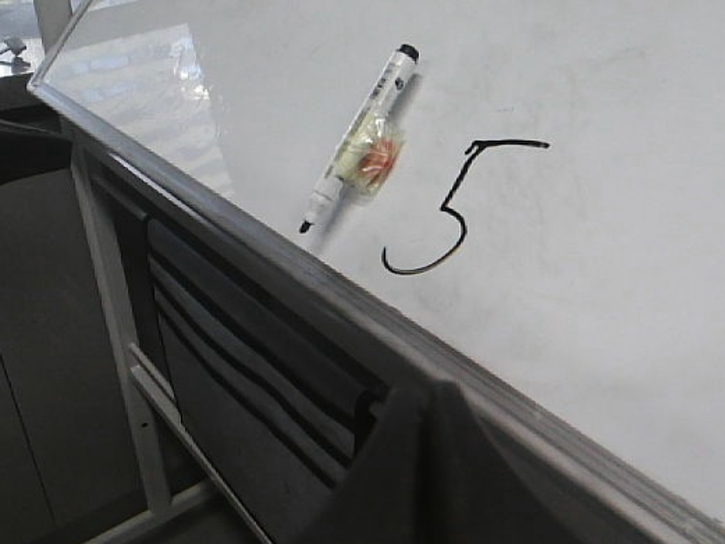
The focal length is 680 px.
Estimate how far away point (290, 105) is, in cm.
49.9
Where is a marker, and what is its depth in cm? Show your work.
Position in the image: (397, 73)
Edges: (303, 232), (412, 46)
Size in the image = √((412 - 303)² + (232 - 46)²) = 216 px
True size ≈ 13.1 cm
Distance from the camera = focal length · true size / size in the image = 680 · 13.1 / 216 = 41.2 cm
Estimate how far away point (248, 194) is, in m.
0.489
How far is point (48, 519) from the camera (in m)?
1.149
